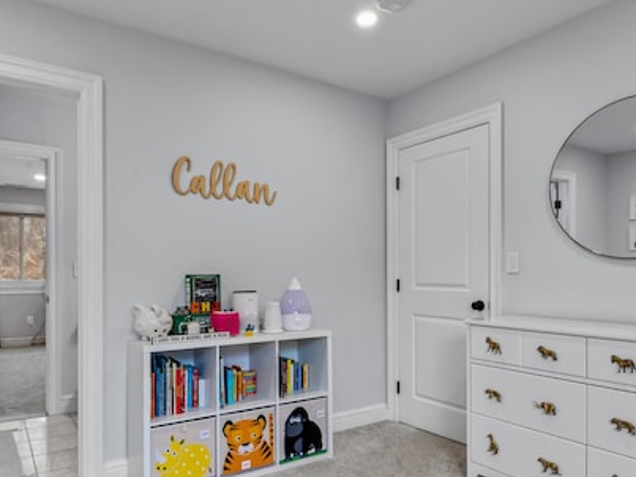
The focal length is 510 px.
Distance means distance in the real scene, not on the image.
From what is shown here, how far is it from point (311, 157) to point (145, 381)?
175 centimetres

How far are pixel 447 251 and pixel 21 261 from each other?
6195mm

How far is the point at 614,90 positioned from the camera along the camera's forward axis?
8.17 feet

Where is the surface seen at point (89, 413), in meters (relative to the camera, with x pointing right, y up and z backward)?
(-1.13, -0.86, -2.47)

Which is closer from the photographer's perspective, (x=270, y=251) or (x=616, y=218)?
(x=616, y=218)

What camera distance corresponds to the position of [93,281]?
2474 millimetres

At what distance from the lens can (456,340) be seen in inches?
127

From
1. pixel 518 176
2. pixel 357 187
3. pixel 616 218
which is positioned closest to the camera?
pixel 616 218

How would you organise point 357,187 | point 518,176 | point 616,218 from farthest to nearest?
1. point 357,187
2. point 518,176
3. point 616,218

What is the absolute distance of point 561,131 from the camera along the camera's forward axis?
8.89 feet

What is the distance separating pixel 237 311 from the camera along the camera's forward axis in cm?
280

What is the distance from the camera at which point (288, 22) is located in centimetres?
269

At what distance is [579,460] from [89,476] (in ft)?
7.36

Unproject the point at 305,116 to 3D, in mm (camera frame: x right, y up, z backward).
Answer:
(-86, 791, -3355)

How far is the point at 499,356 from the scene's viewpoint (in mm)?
2442

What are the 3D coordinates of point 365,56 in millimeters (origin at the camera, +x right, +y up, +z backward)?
(277, 1074, -3076)

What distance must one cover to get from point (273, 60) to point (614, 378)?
2431 millimetres

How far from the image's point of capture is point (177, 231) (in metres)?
2.78

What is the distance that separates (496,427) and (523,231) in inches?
42.0

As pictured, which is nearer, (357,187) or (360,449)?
(360,449)

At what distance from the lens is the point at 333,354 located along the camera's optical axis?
3.41 m

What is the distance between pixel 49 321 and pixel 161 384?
1862 mm
